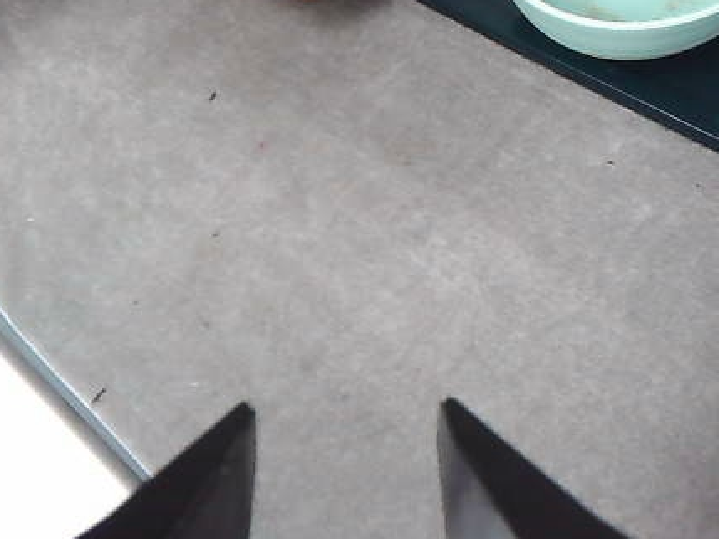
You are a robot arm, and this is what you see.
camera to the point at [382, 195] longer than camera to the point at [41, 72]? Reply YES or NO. NO
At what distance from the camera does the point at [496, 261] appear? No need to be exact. 32 centimeters
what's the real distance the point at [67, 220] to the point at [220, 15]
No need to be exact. 13 centimeters
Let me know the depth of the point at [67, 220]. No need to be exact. 38 centimeters
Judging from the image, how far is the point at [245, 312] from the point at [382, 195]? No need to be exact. 8 centimeters
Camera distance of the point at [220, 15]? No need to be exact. 40 centimeters
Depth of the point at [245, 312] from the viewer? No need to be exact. 34 centimeters
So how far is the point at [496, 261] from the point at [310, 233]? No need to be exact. 9 centimeters
